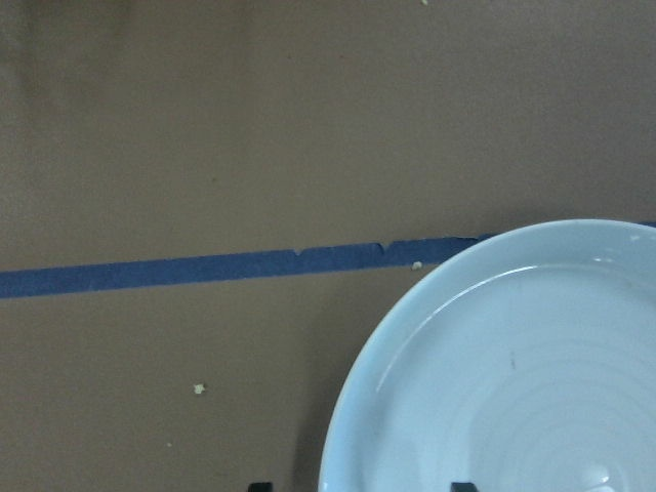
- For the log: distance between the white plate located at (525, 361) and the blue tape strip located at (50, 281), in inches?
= 6.8
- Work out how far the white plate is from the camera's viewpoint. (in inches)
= 6.7
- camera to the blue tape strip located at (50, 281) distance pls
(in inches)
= 6.8
